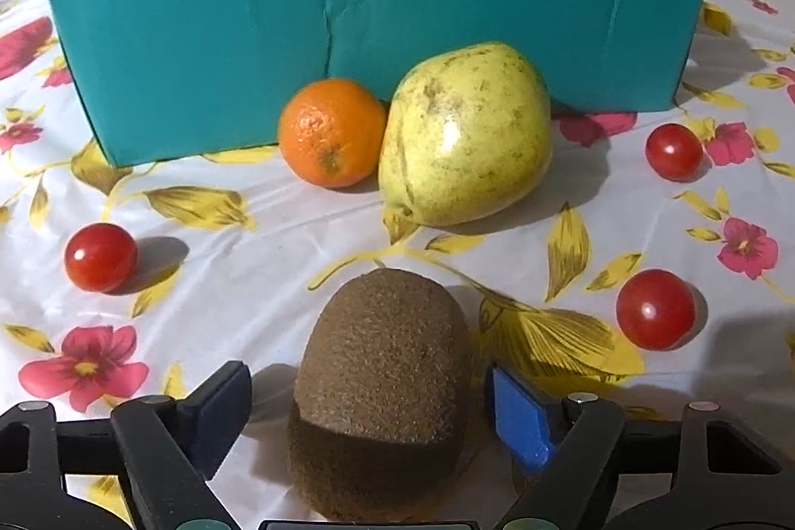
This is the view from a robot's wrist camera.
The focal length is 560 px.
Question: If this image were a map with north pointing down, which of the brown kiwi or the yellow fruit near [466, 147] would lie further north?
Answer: The brown kiwi

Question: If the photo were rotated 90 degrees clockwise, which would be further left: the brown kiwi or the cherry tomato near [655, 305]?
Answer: The brown kiwi

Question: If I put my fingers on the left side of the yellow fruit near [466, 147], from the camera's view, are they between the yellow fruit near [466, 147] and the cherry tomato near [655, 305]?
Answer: No

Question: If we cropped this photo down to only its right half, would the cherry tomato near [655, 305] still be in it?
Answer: Yes

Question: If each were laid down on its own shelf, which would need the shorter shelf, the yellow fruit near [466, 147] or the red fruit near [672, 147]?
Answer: The red fruit

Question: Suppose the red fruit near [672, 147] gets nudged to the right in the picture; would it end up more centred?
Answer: No

